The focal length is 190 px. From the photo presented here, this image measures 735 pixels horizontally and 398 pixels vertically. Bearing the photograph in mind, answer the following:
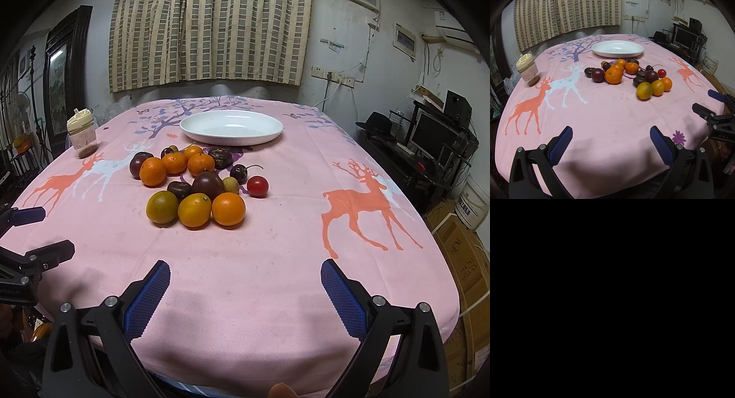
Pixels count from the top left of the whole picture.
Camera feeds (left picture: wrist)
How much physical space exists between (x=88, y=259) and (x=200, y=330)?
0.152 metres

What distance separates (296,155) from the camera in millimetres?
368

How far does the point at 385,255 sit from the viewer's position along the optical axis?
18.3 cm

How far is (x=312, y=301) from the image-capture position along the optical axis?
0.145 metres

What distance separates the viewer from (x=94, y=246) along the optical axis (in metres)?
0.170

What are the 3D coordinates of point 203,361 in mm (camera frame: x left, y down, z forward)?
(31, 110, 101)

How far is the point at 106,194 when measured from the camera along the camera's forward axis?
249 mm

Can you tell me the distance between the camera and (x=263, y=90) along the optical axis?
112.2 cm

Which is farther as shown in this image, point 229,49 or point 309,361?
point 229,49

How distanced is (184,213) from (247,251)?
0.257 ft

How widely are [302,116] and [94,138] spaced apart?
706 mm

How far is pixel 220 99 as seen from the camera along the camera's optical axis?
741 mm

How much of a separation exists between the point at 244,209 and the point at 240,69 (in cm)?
116.9

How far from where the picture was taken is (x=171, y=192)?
209 millimetres

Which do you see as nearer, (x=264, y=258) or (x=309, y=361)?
(x=309, y=361)

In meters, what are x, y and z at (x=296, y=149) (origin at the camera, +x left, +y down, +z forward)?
(-0.109, -0.129, 0.391)

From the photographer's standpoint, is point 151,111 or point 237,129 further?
point 151,111
